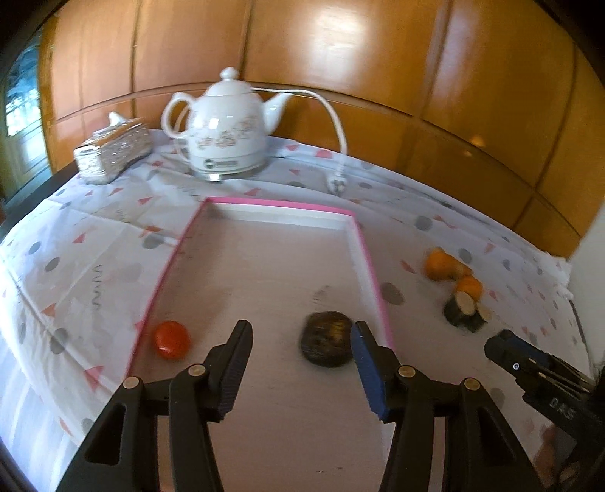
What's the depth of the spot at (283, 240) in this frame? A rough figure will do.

About 0.27 metres.

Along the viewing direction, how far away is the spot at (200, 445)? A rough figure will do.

Estimated at 0.04 metres.

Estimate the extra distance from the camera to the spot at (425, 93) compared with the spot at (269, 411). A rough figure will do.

My estimate is 0.18 metres.

